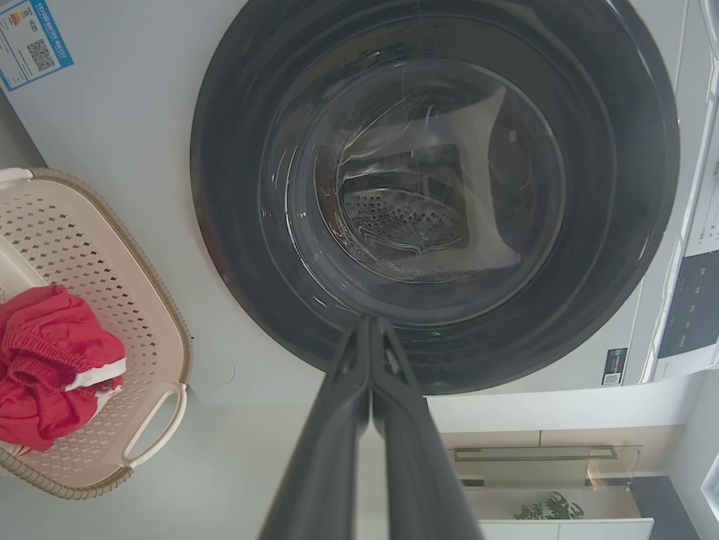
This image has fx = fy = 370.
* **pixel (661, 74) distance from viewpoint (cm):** 25.6
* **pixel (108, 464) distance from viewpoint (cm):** 33.8
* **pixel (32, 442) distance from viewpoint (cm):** 32.2
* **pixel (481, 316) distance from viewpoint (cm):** 41.4
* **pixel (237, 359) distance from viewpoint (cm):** 54.1
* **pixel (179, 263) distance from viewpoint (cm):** 45.4
